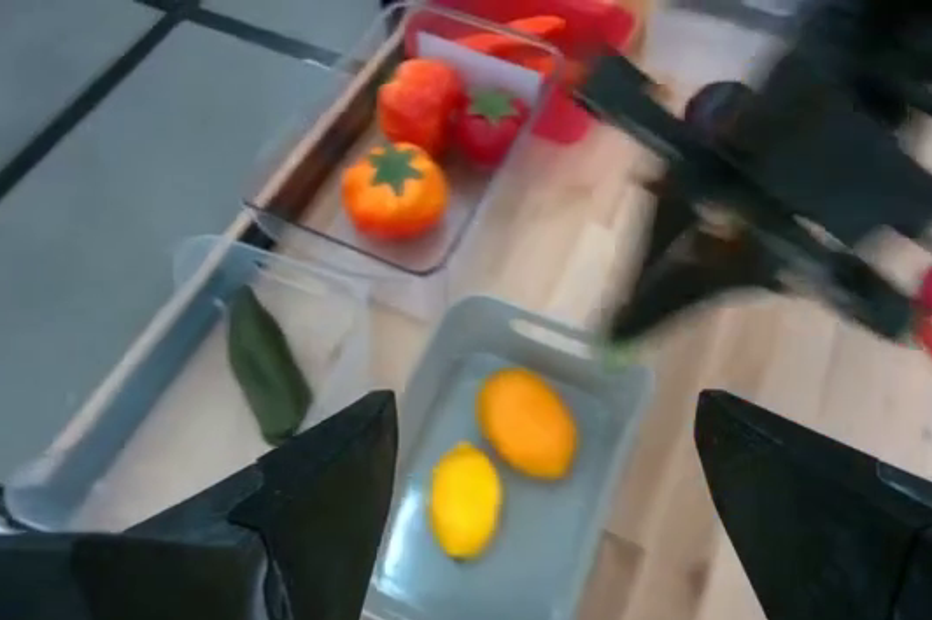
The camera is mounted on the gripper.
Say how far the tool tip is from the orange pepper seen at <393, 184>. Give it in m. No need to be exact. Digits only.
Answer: 0.35
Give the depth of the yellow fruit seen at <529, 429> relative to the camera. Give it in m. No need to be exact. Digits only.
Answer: 0.36
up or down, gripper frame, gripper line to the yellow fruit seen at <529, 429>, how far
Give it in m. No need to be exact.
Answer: down 0.13
